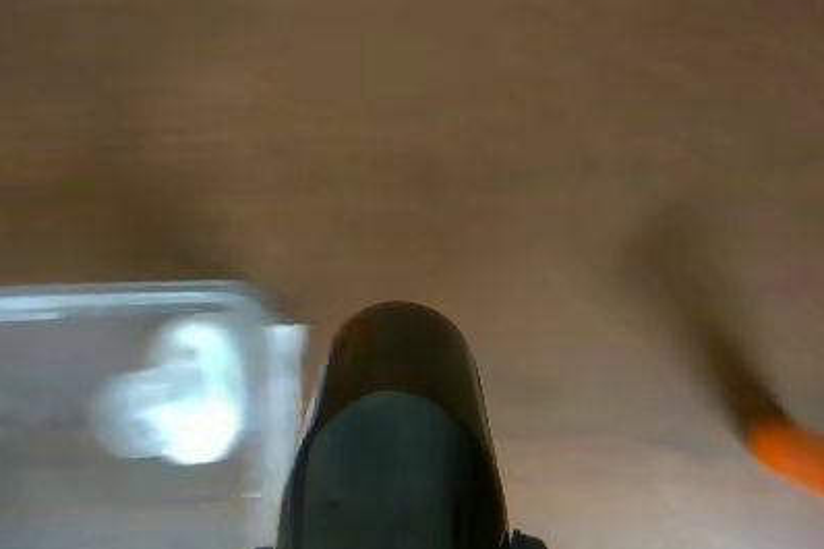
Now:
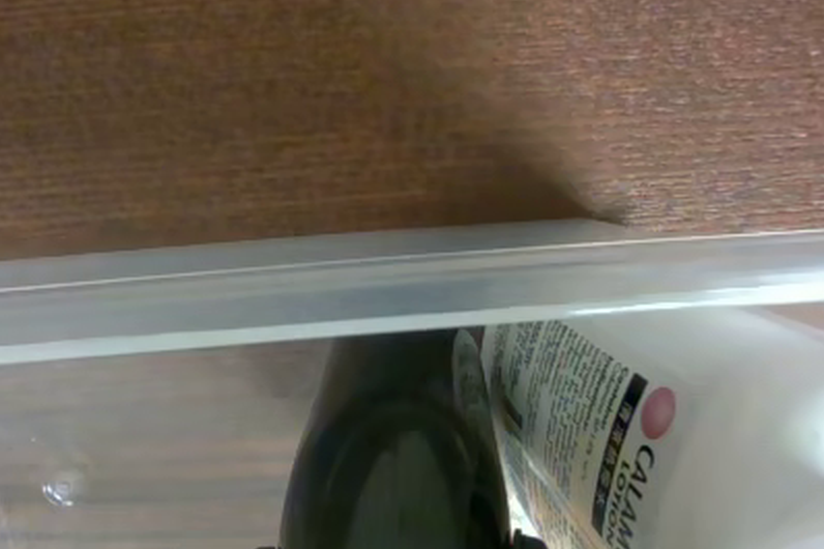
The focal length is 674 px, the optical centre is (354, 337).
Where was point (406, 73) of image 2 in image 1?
[188, 242]
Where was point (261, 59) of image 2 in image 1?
[132, 234]
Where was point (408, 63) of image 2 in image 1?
[189, 238]
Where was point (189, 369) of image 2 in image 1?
[95, 362]
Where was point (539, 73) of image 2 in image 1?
[241, 243]
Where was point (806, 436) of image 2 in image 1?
[178, 332]
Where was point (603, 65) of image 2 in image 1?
[267, 240]
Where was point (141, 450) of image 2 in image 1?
[71, 399]
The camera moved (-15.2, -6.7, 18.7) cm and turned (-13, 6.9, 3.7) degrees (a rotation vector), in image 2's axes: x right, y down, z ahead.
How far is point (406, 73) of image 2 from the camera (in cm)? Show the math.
In image 1: (188, 242)
Lens distortion: small
Without the rotation = (188, 242) rotated by (13, -6.9, -3.7) degrees = (74, 86)
Shift in x = 74 - 406 = -332 px
Pixels from centre = 74 - 354 = -280 px
Depth = (focal length · move right - pixels from centre · move ahead) / shift = (674 · (-15.2) - (-280) · 18.7) / (-332) = (-10244.8 - (-5236)) / (-332) = -5008.8 / (-332) = 15.1 cm
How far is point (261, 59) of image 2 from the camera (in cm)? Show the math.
In image 1: (132, 234)
Lens distortion: small
Without the rotation = (132, 234) rotated by (13, -6.9, -3.7) degrees = (8, 78)
Shift in x = 8 - 261 = -253 px
Pixels from centre = 8 - 354 = -346 px
Depth = (focal length · move right - pixels from centre · move ahead) / shift = (674 · (-15.2) - (-346) · 18.7) / (-253) = (-10244.8 - (-6470.2)) / (-253) = -3774.6 / (-253) = 14.9 cm
